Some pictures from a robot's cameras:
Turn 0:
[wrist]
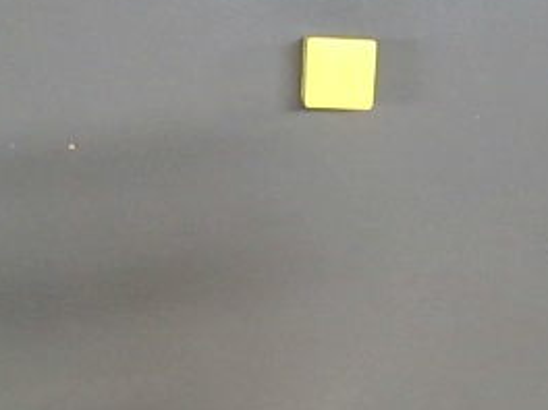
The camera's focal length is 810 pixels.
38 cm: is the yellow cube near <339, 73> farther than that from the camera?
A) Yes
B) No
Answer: A
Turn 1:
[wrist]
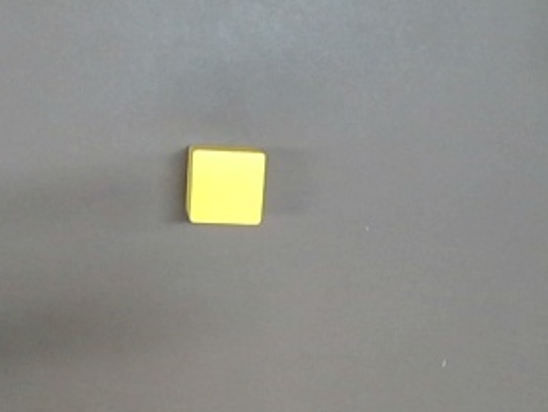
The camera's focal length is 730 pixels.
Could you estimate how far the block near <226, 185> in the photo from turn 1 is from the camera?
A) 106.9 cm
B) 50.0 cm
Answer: B
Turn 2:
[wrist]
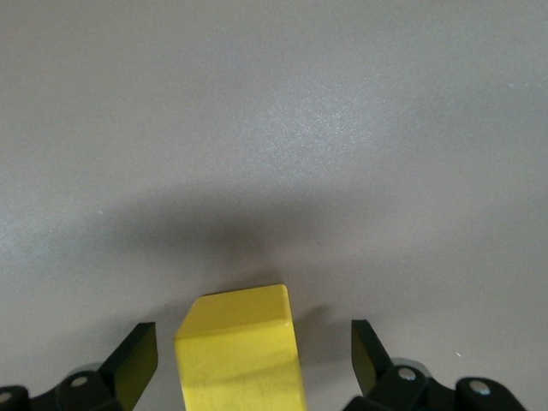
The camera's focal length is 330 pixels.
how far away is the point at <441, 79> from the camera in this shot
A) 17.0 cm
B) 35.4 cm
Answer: A
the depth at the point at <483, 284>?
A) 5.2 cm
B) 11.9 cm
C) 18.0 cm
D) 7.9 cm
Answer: C
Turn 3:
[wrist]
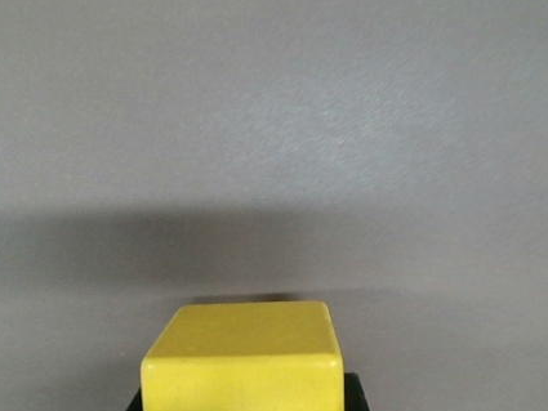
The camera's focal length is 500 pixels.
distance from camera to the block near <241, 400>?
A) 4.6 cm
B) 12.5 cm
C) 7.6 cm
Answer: B
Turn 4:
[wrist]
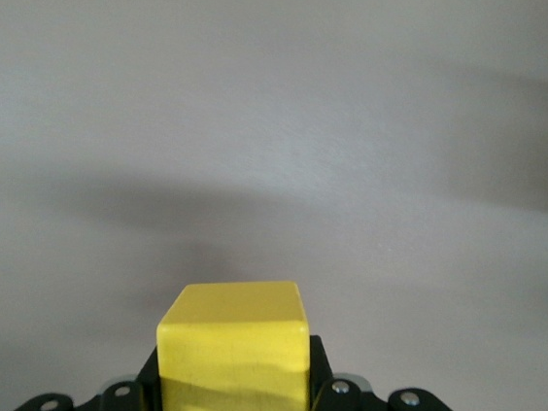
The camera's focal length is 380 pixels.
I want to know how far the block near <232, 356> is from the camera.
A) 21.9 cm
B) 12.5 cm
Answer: B
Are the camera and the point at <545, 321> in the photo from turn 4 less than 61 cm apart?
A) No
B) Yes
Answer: B
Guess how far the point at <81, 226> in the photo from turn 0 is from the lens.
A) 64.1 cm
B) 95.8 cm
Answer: A
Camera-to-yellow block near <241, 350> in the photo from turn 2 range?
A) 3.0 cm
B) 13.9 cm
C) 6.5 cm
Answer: B
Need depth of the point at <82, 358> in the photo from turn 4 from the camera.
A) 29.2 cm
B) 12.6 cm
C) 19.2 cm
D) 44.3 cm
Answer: A
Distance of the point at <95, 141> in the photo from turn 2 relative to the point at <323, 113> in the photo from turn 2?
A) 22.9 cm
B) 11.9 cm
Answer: B
